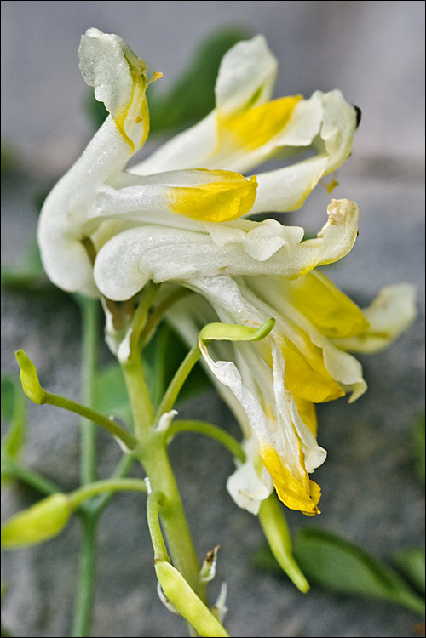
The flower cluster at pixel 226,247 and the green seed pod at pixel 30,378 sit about 0.5 in from each other.
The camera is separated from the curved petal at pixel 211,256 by 2.2 in.
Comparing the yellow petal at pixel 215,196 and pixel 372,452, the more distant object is pixel 372,452.
